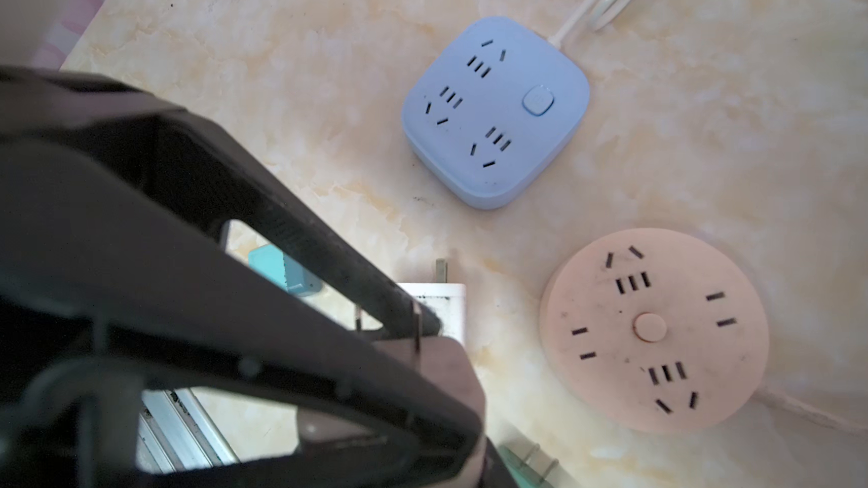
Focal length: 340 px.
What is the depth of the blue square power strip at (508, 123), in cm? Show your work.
Actual size ≈ 10.0 cm
Endpoints: (436, 59), (551, 161)
Size in the image = √((551 - 436)² + (161 - 59)²) = 154 px
Depth = focal length × actual size / size in the image = 340 × 10.0 / 154 = 22.1 cm
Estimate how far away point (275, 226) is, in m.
0.072
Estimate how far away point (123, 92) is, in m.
0.067
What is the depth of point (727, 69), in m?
0.210
